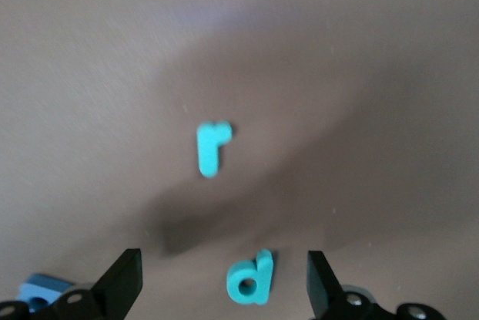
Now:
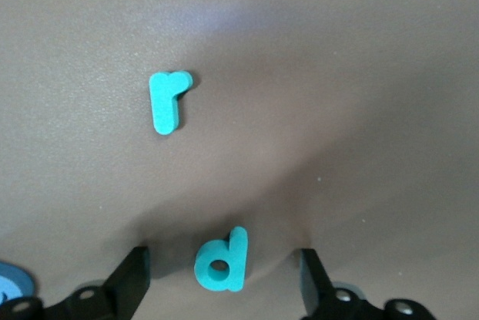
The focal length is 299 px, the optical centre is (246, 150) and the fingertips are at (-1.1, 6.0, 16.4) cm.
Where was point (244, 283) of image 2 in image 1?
[269, 297]
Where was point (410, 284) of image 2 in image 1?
[417, 289]
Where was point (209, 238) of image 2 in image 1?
[238, 260]
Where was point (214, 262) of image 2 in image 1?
[244, 280]
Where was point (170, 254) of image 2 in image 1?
[206, 274]
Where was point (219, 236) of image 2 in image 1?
[248, 258]
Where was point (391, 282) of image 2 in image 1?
[401, 288]
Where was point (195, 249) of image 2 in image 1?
[227, 269]
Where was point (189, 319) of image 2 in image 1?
out of view
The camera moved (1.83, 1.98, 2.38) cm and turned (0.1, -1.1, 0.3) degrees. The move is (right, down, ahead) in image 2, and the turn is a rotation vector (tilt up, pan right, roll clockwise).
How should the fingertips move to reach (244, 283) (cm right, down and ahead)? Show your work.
In image 1: (269, 297)
Lens distortion: small
Corrected for the turn = (269, 297) rotated by (-0.1, 1.1, -0.3) degrees = (276, 298)
Shift in x = 276 - 244 = 32 px
Pixels from centre = 276 - 246 = 30 px
Depth = (focal length * move right - pixels from centre * move ahead) / shift = (299 * 1.83 - 30 * 2.38) / 32 = (547.17 - 71.4) / 32 = 475.77 / 32 = 14.9 cm
Right of the camera = (x - centre x) * depth / focal length = (244 - 246) * 14.9 / 299 = -0.1 cm
Down from the camera = (y - centre y) * depth / focal length = (283 - 150) * 14.9 / 299 = 6.6 cm
Offset = (right, down, depth) - fingertips = (-0.1, 6.6, 14.9) - (-1.1, 6.0, 16.4) = (1.0, 0.6, -1.5) cm
If I closed now, would that point be between the fingertips? yes
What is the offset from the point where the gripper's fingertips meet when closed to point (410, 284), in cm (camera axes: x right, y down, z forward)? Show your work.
In image 1: (417, 289)
Lens distortion: too large to triangulate
Depth by eye ≈ 15.4 cm
Right of the camera = (x - centre x) * depth / focal length = (410 - 246) * 15.4 / 299 = 8.4 cm
Down from the camera = (y - centre y) * depth / focal length = (284 - 150) * 15.4 / 299 = 6.9 cm
Offset = (right, down, depth) - fingertips = (8.4, 6.9, 15.4) - (-1.1, 6.0, 16.4) = (9.5, 0.9, -1.0) cm
If I closed now, would that point be between the fingertips? no
